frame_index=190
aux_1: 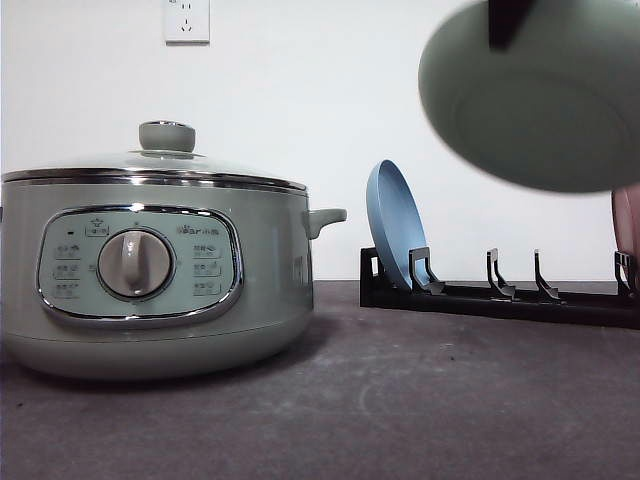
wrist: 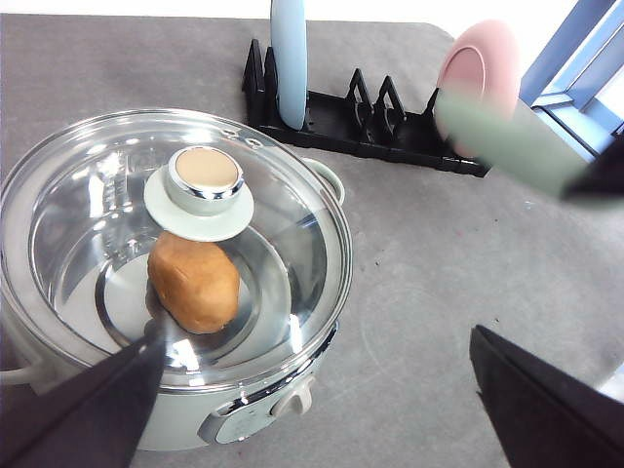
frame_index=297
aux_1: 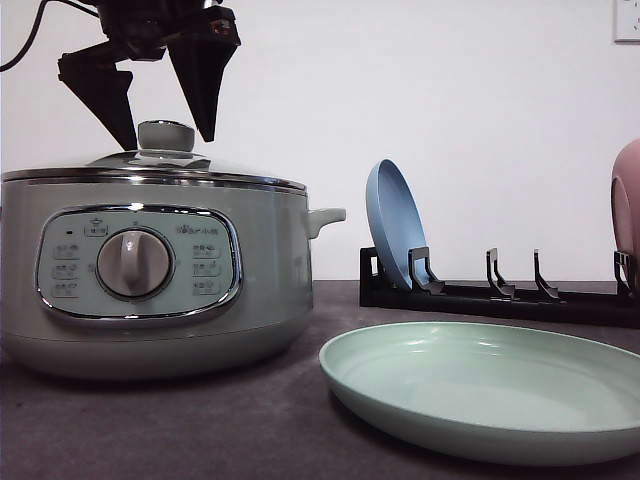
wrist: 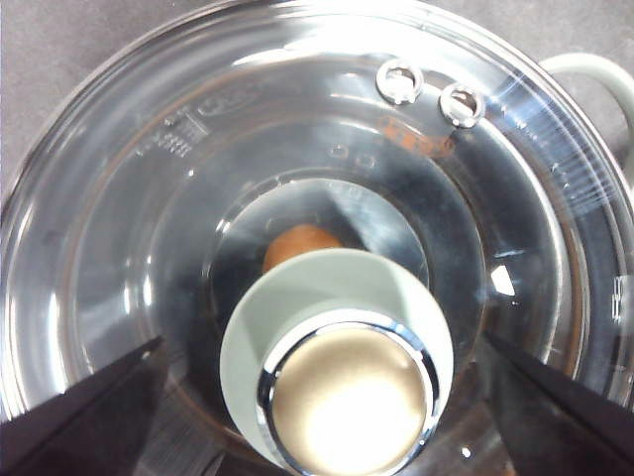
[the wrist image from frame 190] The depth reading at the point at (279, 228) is 0.428 m.
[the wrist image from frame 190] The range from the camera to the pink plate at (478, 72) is 0.635 m.
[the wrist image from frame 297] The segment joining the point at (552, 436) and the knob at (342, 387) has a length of 0.046 m.
